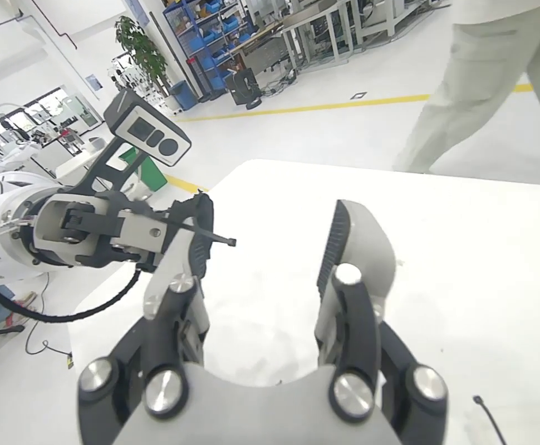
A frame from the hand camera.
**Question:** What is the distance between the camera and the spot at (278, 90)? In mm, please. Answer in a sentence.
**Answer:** The spot at (278, 90) has a depth from the camera of 3573 mm.

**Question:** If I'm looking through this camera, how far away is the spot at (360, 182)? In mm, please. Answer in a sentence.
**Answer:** The camera sees the spot at (360, 182) at a depth of 464 mm.

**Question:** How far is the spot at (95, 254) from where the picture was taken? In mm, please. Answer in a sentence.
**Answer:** From where the picture was taken, the spot at (95, 254) is about 161 mm away.

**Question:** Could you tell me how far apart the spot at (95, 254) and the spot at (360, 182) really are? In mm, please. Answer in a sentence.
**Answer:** The Euclidean distance from the spot at (95, 254) to the spot at (360, 182) measures 425 mm.

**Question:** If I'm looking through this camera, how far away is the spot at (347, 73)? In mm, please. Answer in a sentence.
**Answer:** The photo places the spot at (347, 73) at a depth of 2940 mm.

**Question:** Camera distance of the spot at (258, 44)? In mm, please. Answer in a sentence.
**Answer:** From the look of it, the spot at (258, 44) is 3742 mm from the camera.

